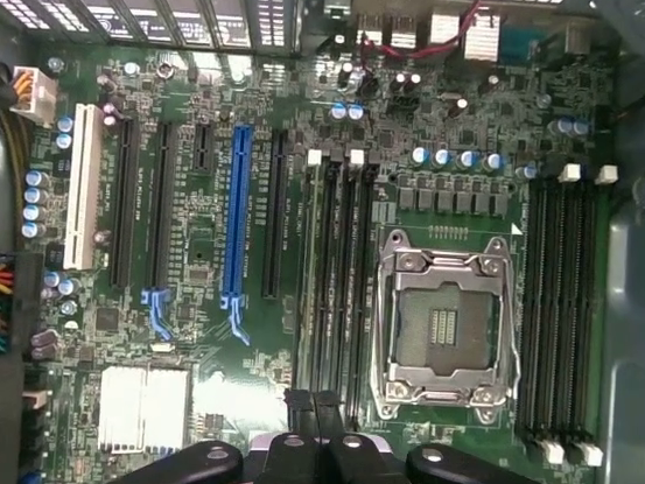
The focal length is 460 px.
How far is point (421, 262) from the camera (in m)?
0.248
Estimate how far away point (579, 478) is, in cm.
25.0
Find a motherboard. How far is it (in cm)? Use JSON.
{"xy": [378, 235], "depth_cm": 25.1}
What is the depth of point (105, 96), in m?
0.249
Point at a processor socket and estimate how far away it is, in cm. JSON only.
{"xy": [443, 329], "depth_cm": 24.8}
